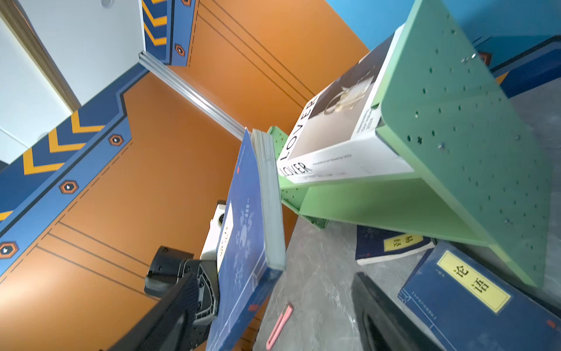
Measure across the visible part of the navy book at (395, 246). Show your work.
Physical size ≈ 16.2 cm
Edges: (356, 244), (427, 248)
Size in pixels = √((427 − 356)² + (248 − 244)²) = 71 px
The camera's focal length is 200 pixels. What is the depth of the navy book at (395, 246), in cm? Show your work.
Distance from the camera = focal length × physical size ÷ size in pixels = 200 × 16.2 ÷ 71 = 45.6 cm
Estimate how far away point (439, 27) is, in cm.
23.1
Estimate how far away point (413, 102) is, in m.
0.20
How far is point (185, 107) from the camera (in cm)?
89.2
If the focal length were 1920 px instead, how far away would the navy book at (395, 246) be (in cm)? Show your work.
Distance from the camera = focal length × physical size ÷ size in pixels = 1920 × 16.2 ÷ 71 = 438.1 cm
